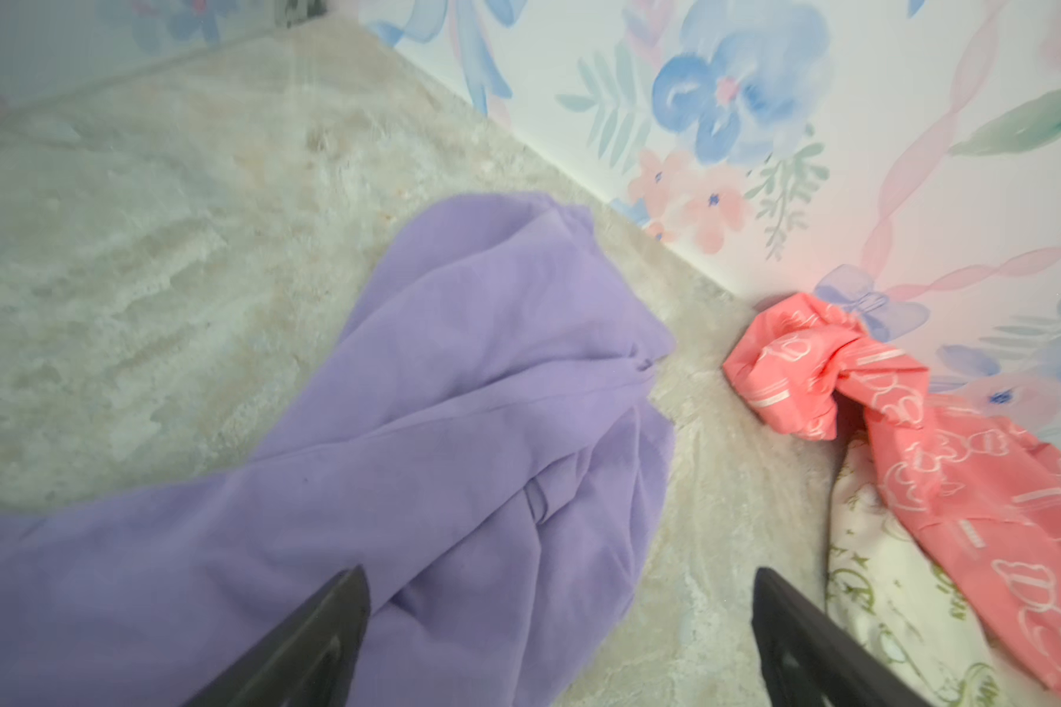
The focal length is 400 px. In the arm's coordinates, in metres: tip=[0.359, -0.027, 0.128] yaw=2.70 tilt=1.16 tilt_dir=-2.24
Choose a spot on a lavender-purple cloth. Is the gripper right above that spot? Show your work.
Lavender-purple cloth: pixel (461, 462)
Going straight down, the gripper lands at: (454, 628)
Error right in the picture ≈ -0.008 m
Error up in the picture ≈ 0.058 m
Picture right, in the arm's axes = (cos(yaw), sin(yaw)) = (cos(2.70), sin(2.70)) = (-0.904, 0.427)
Picture up, in the arm's axes = (-sin(yaw), cos(yaw)) = (-0.427, -0.904)
Move = error right × picture right + error up × picture up = -0.008 × (-0.904, 0.427) + 0.058 × (-0.427, -0.904) = (-0.018, -0.056) m
Target = tip + move = (0.359, -0.027) + (-0.018, -0.056) = (0.341, -0.083) m
Distance to move = √((-0.018)² + (-0.056)²) = 0.059 m
Lined up (within 0.02 m)? 0.059 ≥ 0.02, so no
